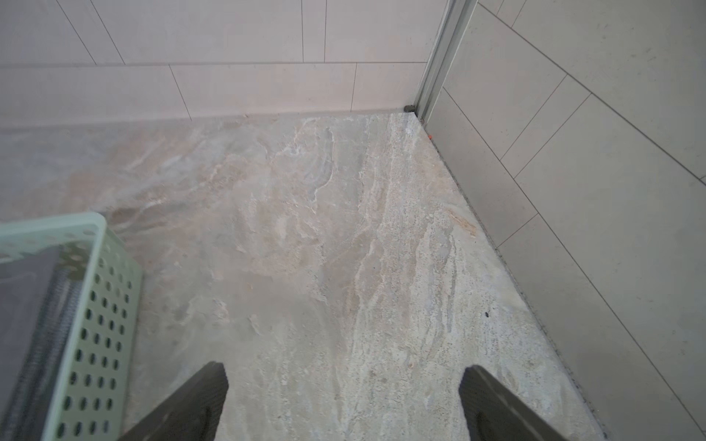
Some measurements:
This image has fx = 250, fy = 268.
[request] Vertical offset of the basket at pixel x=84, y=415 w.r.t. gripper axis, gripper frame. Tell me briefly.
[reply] Should be 112 mm down.
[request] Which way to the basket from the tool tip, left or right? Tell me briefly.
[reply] Looks like left.
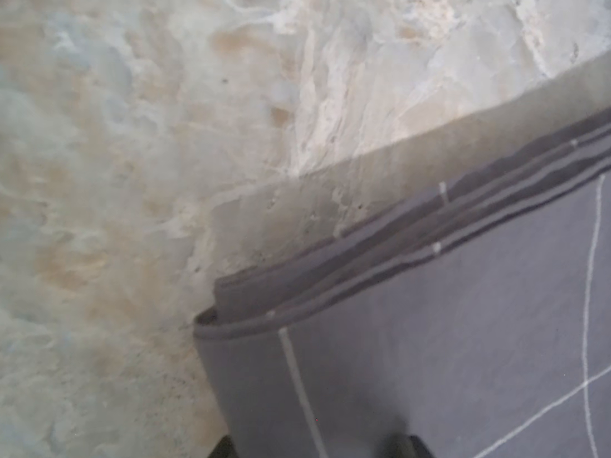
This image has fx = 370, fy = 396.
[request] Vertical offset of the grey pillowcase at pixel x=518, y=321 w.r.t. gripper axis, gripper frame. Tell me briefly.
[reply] Should be 16 mm up.
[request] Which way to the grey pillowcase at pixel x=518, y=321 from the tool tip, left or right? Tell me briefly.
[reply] Looks like right.
